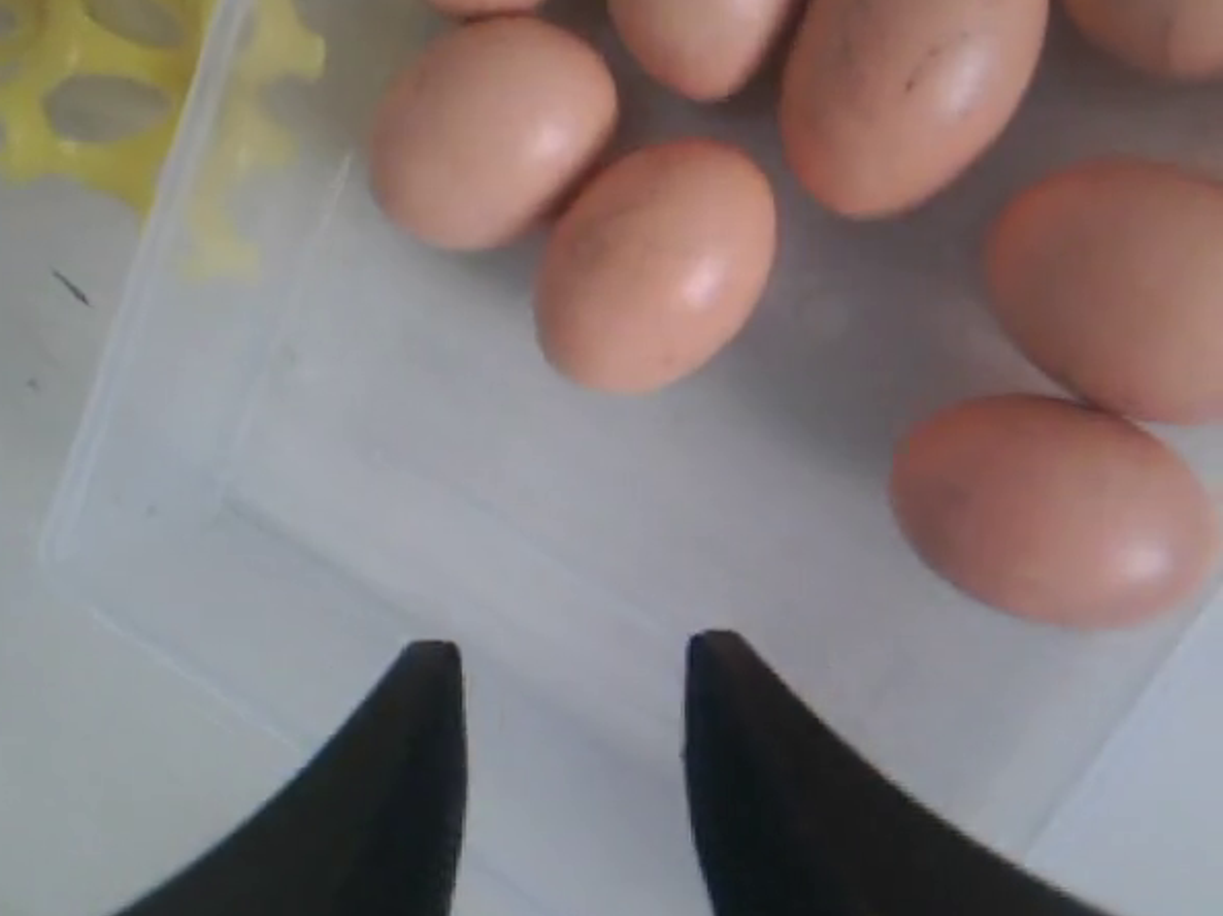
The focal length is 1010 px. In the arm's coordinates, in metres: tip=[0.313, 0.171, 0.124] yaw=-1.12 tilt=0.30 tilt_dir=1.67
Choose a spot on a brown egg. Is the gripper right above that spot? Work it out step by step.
Brown egg: at (908, 73)
Where the gripper would land: (718, 432)
Offset right in the image ≈ 0.034 m
Offset up in the image ≈ 0.079 m
Image right, in the arm's axes = (cos(yaw), sin(yaw)) = (cos(-1.12), sin(-1.12)) = (0.436, -0.900)
Image up, in the arm's axes = (-sin(yaw), cos(yaw)) = (0.900, 0.436)
Move = offset right × image right + offset up × image up = 0.034 × (0.436, -0.900) + 0.079 × (0.900, 0.436) = (0.086, 0.004) m
Target = tip + move = (0.313, 0.171) + (0.086, 0.004) = (0.399, 0.175) m
Length of the move = √(0.086² + 0.004²) = 0.086 m
Lined up (within 0.02 m)? 0.086 ≥ 0.02, so no
